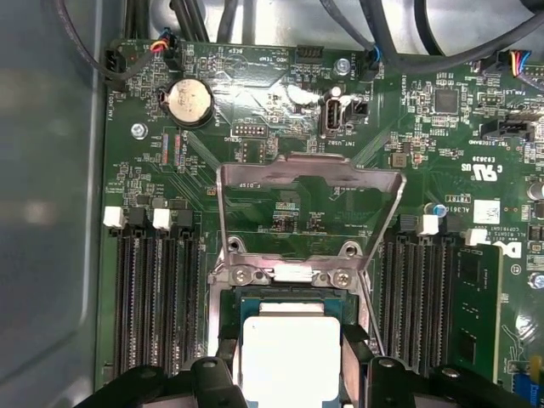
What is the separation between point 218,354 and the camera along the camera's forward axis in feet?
0.385

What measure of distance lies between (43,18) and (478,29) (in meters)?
0.202

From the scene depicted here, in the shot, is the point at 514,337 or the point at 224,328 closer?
the point at 224,328

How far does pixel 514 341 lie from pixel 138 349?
183 millimetres

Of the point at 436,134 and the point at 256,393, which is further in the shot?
the point at 436,134

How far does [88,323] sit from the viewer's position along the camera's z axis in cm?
15.4

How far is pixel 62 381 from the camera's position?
13.8cm

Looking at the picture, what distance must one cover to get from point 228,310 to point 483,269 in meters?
0.113

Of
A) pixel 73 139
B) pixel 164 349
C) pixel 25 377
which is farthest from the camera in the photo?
pixel 164 349

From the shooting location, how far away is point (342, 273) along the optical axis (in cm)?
15.5

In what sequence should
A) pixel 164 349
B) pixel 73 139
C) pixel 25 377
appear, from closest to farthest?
pixel 25 377 < pixel 73 139 < pixel 164 349

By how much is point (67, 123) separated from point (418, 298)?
172mm

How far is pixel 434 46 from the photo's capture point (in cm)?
16.6

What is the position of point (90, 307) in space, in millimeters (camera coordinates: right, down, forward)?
(-84, 46, 154)

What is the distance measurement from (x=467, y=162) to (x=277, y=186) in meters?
0.094

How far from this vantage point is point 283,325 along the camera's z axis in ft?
0.463

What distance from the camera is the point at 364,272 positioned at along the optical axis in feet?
0.524

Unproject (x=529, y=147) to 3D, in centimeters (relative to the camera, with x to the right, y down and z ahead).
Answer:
(12.7, -3.0, 16.4)

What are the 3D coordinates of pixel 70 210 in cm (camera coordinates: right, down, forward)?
(-8.3, 0.1, 13.8)

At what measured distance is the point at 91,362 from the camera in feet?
0.517

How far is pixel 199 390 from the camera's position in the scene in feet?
0.294

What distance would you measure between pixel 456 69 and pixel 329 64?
0.206 ft
